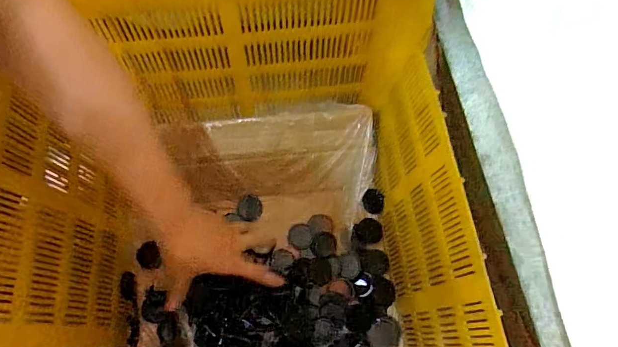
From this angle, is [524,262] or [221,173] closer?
[524,262]

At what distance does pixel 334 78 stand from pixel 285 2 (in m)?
0.130

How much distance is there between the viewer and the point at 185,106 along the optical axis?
501 millimetres

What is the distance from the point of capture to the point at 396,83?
19.54 inches

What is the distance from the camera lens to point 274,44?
43.7cm

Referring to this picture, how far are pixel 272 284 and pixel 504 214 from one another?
253mm

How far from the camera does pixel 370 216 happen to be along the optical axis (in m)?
0.549

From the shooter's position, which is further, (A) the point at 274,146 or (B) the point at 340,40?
(A) the point at 274,146

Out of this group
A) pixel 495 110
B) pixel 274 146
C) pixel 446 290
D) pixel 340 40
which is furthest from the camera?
pixel 274 146

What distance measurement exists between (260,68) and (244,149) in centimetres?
11.1

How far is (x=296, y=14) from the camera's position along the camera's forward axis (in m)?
0.402

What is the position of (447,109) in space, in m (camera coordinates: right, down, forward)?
(0.189, -0.088, 0.552)

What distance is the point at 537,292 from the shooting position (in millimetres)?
302

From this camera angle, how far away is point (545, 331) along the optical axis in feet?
0.958

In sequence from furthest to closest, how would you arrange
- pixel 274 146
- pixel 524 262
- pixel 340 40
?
pixel 274 146
pixel 340 40
pixel 524 262

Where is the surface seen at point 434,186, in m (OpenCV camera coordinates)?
(0.128, 0.014, 0.412)

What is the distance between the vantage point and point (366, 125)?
527 millimetres

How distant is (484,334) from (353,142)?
0.271 m

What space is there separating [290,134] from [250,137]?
52 mm

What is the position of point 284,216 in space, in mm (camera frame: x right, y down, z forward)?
(-35, 60, 550)

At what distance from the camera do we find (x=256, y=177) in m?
0.533

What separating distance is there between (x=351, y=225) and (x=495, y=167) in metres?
0.229

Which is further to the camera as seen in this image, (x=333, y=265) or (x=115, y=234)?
(x=333, y=265)
